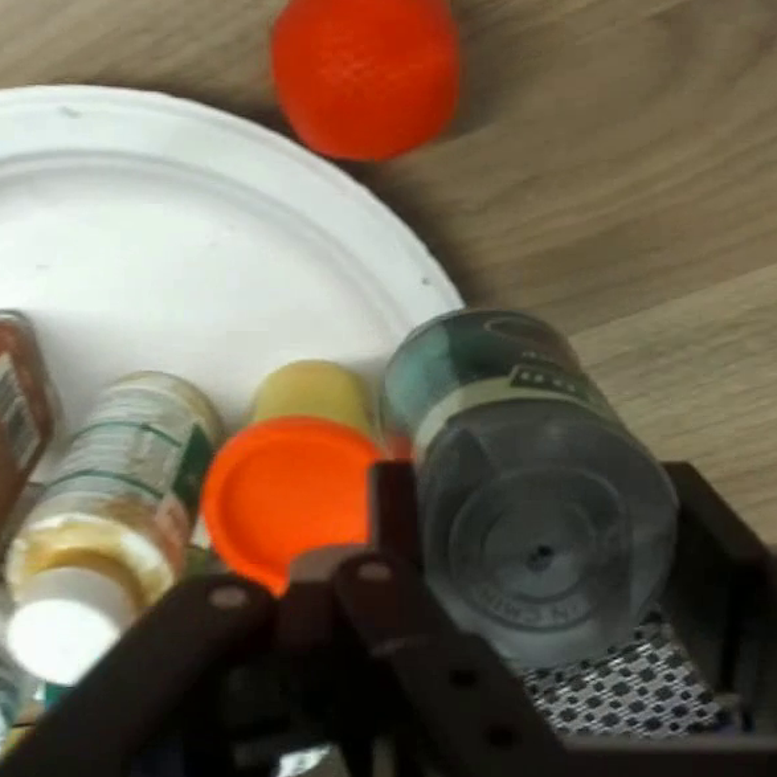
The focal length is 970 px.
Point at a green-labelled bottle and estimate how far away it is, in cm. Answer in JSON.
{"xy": [532, 491], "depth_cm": 14.6}
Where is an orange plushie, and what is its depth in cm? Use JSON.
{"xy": [368, 57], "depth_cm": 20.5}
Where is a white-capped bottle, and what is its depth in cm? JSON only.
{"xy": [110, 507], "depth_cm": 23.4}
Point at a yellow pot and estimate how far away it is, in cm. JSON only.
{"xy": [297, 478], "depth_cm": 24.5}
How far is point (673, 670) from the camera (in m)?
0.264
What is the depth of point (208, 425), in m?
0.290
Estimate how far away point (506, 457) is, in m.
0.145
